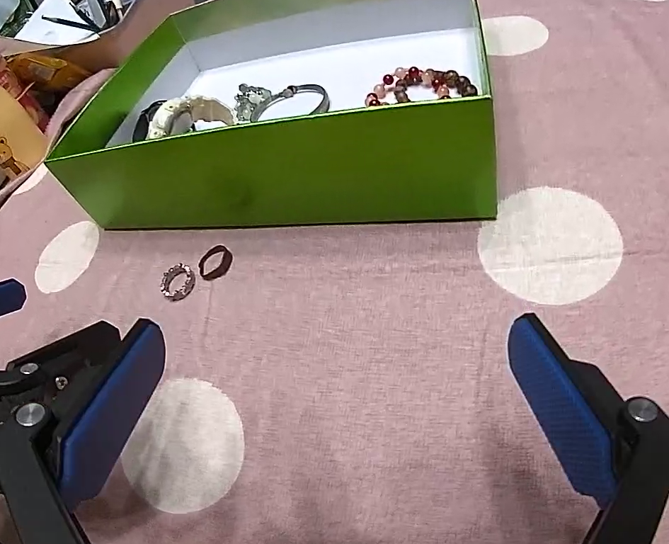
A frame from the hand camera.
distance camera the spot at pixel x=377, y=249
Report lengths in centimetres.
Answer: 21.7 centimetres
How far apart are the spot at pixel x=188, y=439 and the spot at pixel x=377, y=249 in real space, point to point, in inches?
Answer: 5.2 inches
